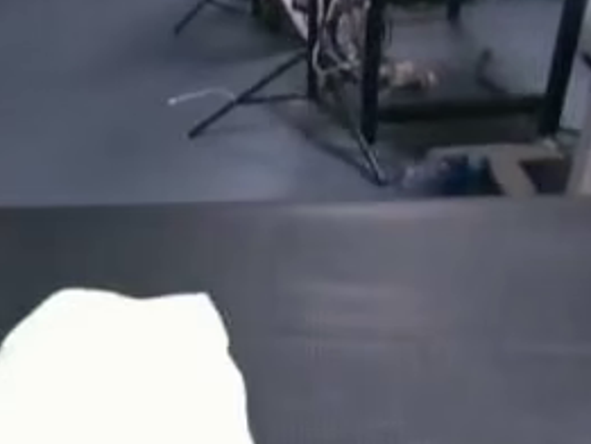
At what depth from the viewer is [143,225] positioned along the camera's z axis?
0.347 meters

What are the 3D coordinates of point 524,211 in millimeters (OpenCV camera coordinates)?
(98, -3, 351)

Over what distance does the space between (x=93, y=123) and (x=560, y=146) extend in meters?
1.379

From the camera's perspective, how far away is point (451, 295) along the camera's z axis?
30.1cm

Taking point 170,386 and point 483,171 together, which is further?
point 483,171

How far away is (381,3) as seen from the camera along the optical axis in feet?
6.359

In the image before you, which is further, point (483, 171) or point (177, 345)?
point (483, 171)

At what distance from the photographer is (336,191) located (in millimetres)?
1981

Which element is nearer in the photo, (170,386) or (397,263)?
(170,386)

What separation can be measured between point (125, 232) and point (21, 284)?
0.182ft

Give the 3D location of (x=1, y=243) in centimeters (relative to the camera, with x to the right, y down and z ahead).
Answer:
(-13.8, 0.9, 33.6)

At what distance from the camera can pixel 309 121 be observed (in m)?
2.351

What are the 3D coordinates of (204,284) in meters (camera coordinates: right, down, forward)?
(-0.038, 0.026, 0.309)

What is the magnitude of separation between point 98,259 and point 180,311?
7.0 centimetres

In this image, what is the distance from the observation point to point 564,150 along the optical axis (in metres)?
2.087

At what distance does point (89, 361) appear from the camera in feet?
0.822

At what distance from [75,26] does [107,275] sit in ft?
10.604

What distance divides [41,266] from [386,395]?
16.1 centimetres

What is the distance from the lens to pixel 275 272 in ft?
1.033

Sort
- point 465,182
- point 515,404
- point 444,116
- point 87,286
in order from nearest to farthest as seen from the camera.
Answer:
point 515,404, point 87,286, point 465,182, point 444,116

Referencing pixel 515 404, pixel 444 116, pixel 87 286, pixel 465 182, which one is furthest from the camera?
pixel 444 116

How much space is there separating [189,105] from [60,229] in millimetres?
2197

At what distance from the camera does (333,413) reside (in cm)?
24.8
